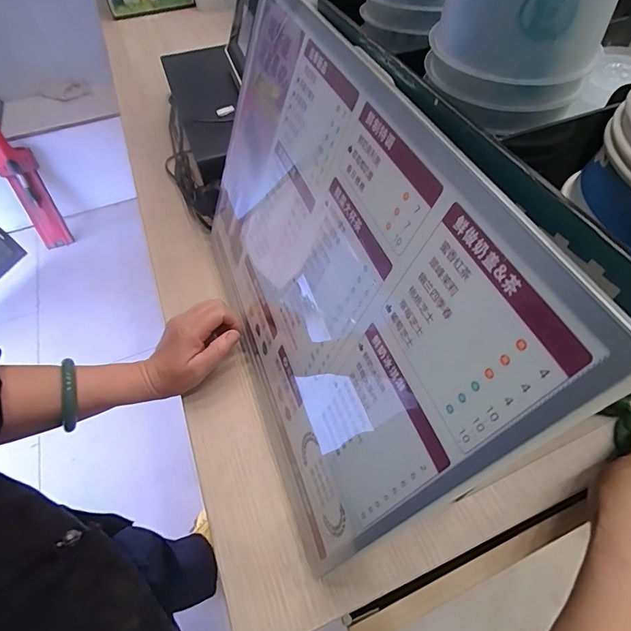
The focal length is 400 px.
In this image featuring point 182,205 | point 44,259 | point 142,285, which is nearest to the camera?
point 182,205

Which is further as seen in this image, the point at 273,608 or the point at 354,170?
the point at 273,608

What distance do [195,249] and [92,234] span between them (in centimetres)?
137.4

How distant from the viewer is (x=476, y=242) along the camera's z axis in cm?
17.9

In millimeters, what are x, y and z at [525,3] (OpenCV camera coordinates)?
(89, -133, 166)

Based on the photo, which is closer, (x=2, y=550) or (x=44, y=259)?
(x=2, y=550)

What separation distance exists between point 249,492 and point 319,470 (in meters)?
0.105

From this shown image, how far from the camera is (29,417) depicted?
37.1 cm

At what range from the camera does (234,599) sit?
1.132 ft

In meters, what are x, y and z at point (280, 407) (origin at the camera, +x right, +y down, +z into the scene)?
(-0.032, 0.086, 0.381)

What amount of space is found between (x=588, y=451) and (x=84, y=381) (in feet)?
1.638

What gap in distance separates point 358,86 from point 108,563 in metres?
0.345

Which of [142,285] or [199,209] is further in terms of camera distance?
[142,285]

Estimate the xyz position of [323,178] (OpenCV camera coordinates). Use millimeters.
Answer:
(6, -101, 294)

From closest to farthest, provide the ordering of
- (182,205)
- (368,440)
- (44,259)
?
1. (368,440)
2. (182,205)
3. (44,259)

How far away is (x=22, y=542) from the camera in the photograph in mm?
248

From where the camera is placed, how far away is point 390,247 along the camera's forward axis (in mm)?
231

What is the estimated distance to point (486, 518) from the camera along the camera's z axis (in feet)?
1.215

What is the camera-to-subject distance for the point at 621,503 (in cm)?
30.5

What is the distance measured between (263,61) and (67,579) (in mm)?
413

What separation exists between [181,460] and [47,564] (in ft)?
3.342

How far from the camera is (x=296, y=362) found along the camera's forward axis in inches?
13.67

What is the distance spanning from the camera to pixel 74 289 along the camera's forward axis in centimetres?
157.5
